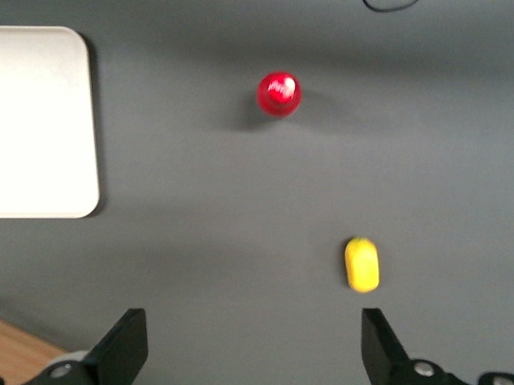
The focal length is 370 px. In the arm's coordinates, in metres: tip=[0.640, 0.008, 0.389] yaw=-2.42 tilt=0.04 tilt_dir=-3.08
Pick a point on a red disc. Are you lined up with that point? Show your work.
Red disc: pixel (277, 95)
Spot straight below the gripper: (258, 185)
Gap right in the image ≈ 0.023 m
Gap up in the image ≈ 0.113 m
Image right, in the arm's axes = (cos(yaw), sin(yaw)) = (cos(-2.42), sin(-2.42)) = (-0.751, -0.661)
Image up, in the arm's axes = (-sin(yaw), cos(yaw)) = (0.661, -0.751)
Move = gap right × image right + gap up × image up = 0.023 × (-0.751, -0.661) + 0.113 × (0.661, -0.751) = (0.057, -0.100) m
New position = tip + move = (0.640, 0.008) + (0.057, -0.100) = (0.697, -0.092) m
Distance to move = √(0.057² + (-0.100)²) = 0.115 m
Lined up (within 0.02 m)? 0.115 ≥ 0.02, so no
